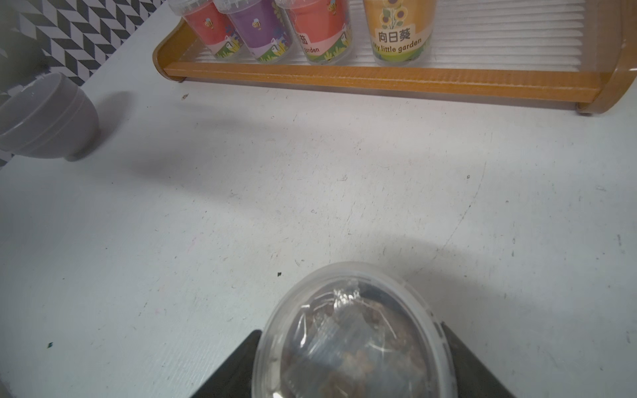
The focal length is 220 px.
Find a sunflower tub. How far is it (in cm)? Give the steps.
Location: (399, 20)
Opposite edges: (369, 32), (431, 32)
Span in pixels = 431 − 369 = 62 px
Actual span ≈ 5.1 cm
Depth = focal length × actual span ÷ span in pixels = 220 × 5.1 ÷ 62 = 18.1 cm
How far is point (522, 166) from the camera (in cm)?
15.7
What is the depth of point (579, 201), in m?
0.14
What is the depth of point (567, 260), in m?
0.13
